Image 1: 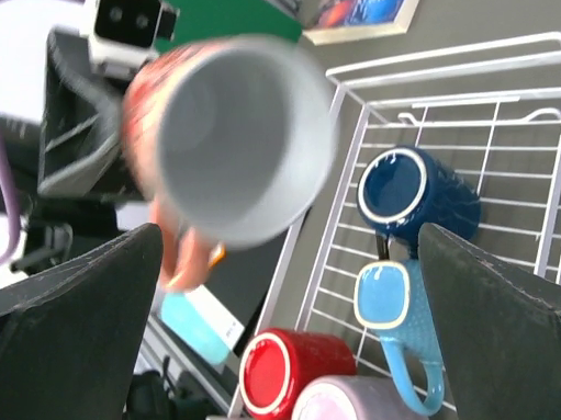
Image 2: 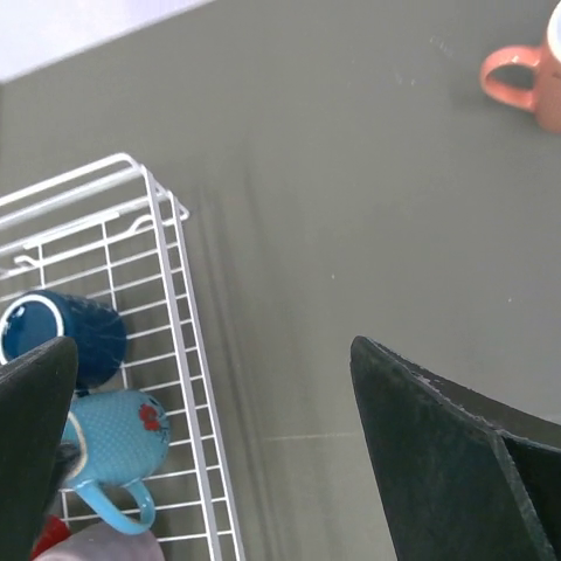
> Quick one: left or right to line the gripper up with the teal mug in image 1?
Right.
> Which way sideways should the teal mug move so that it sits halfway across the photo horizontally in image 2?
Right.
